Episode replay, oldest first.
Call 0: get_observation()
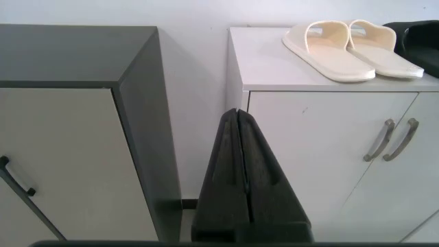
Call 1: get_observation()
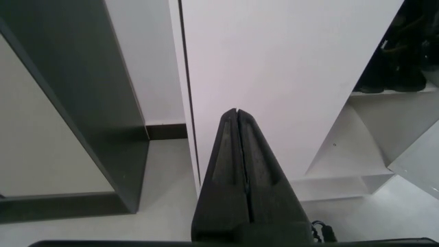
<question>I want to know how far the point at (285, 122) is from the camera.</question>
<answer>37.9 centimetres</answer>
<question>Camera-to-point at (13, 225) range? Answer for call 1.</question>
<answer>57.3 centimetres</answer>
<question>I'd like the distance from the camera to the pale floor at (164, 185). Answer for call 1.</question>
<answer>65.4 centimetres</answer>
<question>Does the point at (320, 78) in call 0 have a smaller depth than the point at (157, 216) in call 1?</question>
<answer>yes</answer>
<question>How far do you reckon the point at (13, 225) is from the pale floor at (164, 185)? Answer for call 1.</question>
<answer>39.1 centimetres</answer>
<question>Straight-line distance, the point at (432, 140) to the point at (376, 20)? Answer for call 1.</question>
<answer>33.4 centimetres</answer>
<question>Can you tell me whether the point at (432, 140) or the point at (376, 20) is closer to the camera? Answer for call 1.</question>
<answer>the point at (376, 20)</answer>
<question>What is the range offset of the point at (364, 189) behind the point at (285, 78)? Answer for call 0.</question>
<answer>15.7 centimetres</answer>
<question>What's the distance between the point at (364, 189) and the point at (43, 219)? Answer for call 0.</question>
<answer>73.6 centimetres</answer>
